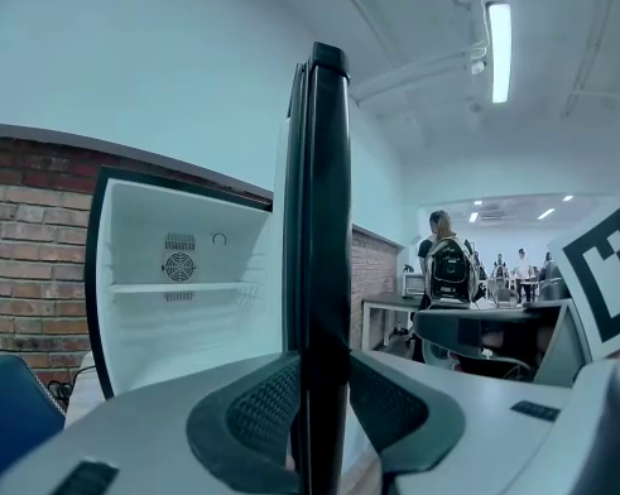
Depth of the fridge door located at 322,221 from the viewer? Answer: 0.1 m
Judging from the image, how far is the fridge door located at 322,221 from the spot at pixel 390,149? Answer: 3.0 m
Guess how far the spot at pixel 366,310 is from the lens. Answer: 1.9 m
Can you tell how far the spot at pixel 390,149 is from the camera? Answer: 2.5 m
